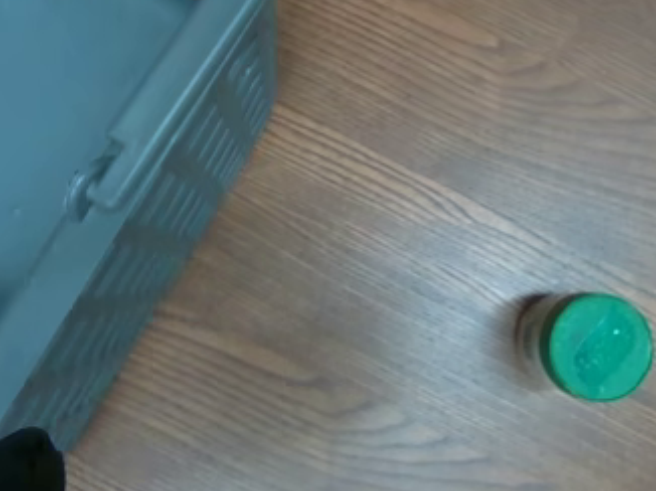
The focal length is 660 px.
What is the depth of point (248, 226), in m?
0.468
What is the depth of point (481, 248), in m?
0.480
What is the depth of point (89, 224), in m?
0.206
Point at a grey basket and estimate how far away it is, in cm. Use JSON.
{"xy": [23, 33], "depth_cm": 46.7}
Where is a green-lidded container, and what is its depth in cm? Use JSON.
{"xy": [582, 331], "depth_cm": 39.4}
